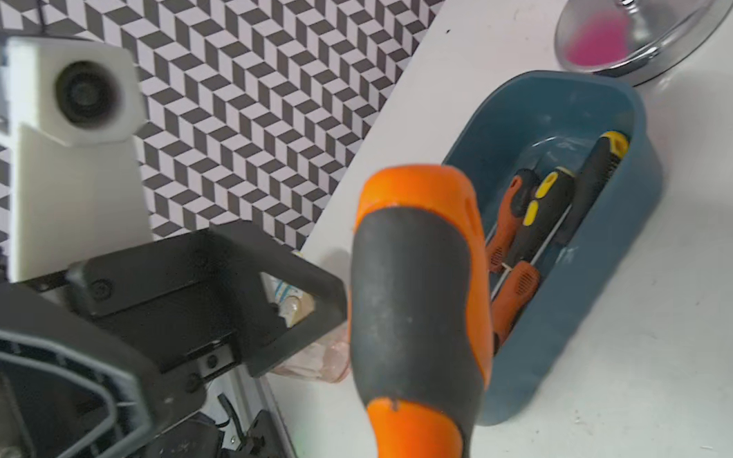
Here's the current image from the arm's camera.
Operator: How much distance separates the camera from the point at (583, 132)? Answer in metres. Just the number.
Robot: 0.349
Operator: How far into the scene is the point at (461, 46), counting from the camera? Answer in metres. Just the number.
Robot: 0.559
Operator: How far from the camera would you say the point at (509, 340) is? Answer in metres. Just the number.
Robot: 0.263
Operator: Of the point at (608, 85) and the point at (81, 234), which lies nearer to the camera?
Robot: point at (81, 234)
